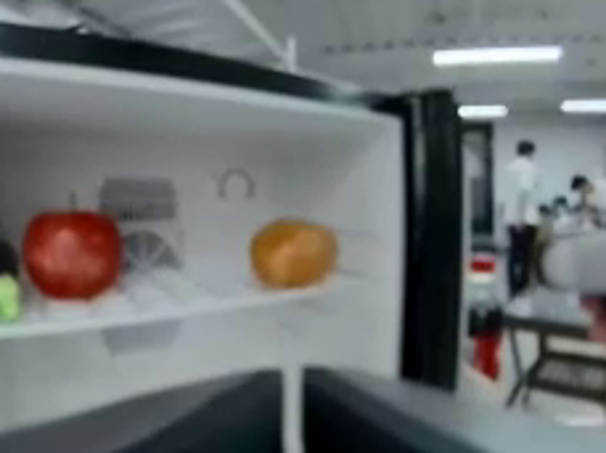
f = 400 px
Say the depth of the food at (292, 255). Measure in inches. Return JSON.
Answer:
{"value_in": 13.2}
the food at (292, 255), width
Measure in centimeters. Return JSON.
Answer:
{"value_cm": 7.7}
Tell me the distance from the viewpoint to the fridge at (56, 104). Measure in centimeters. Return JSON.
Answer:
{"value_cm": 26.3}
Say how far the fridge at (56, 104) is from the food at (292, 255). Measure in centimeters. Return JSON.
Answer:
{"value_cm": 22.0}
